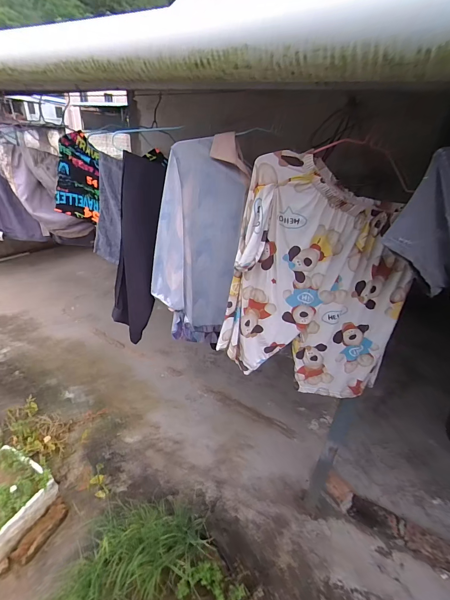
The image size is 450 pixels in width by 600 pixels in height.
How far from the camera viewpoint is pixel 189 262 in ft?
2.61

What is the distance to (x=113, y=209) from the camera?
1.00m

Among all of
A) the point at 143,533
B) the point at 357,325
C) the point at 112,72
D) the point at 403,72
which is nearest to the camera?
the point at 403,72

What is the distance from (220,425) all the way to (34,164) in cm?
158.0

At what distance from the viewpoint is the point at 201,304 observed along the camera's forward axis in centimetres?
91.3

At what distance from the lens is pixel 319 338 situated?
0.84 meters

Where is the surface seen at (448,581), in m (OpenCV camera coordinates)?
(0.936, 1.182, 1.238)

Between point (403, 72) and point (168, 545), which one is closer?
point (403, 72)

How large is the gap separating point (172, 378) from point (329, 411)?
1130mm

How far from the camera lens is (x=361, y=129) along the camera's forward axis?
1250 millimetres

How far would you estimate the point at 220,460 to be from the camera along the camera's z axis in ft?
5.42

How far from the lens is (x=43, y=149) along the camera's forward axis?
3.424 ft

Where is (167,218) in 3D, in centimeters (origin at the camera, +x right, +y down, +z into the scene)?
(-14.7, -20.8, 75.3)

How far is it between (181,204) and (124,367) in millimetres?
1781

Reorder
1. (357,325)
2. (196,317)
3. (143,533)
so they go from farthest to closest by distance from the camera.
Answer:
1. (143,533)
2. (196,317)
3. (357,325)

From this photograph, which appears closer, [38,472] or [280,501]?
[38,472]

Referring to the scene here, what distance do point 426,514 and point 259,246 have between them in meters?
1.77

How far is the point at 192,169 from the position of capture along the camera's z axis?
70.6 cm

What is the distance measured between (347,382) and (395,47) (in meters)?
0.81

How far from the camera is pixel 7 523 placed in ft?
3.84

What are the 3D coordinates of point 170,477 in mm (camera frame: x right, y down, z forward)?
(-308, 1006, 1671)

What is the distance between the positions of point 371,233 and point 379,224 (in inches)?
0.99
